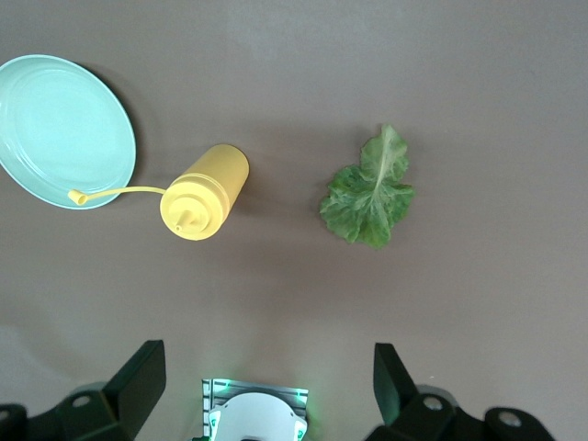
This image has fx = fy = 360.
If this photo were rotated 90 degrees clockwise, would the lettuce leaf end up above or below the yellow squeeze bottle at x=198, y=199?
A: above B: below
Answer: B
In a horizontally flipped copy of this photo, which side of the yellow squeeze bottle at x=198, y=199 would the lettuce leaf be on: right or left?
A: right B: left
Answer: B
